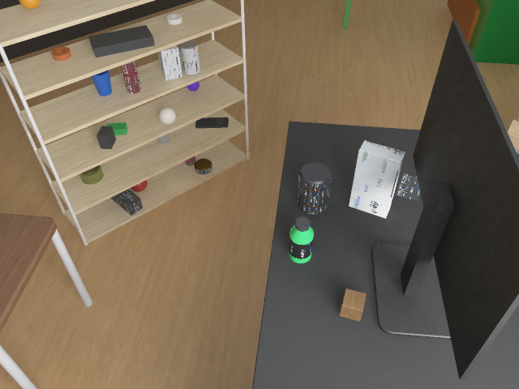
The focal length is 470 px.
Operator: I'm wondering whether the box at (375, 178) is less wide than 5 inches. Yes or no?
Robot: yes
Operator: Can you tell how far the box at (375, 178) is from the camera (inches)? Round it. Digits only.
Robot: 41
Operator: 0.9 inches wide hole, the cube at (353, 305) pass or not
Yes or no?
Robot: no
